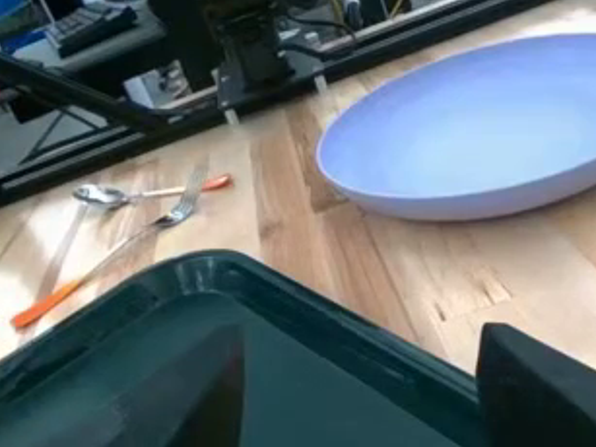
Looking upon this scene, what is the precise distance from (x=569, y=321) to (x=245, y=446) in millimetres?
169

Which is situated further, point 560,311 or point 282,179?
point 282,179

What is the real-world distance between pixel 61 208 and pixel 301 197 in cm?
32.5

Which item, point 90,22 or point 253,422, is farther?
point 90,22

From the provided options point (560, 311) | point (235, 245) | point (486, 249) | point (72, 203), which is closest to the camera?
point (560, 311)

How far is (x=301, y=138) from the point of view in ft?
2.041

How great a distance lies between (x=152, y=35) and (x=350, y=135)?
1.778ft

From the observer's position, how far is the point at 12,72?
27.39 inches

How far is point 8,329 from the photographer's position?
49.7cm

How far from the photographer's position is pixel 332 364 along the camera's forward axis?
330 mm

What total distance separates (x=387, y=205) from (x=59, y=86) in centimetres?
46.5

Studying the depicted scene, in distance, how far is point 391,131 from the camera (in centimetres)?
54.6

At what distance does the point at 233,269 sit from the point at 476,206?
6.54 inches

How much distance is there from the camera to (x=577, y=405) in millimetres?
73

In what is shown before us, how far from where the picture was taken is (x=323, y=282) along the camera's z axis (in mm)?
402

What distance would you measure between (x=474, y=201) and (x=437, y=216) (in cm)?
2.9

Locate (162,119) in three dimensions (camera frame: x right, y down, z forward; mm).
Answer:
(-163, -125, 762)

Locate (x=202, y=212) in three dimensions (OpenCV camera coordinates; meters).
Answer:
(-0.084, -0.009, 0.557)

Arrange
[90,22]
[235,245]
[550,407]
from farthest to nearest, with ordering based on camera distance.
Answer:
[90,22] → [235,245] → [550,407]

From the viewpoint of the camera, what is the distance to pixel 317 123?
644 mm

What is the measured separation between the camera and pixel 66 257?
577 millimetres

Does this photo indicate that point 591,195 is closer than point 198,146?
Yes

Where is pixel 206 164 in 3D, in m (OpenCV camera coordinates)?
(-0.094, -0.061, 0.656)
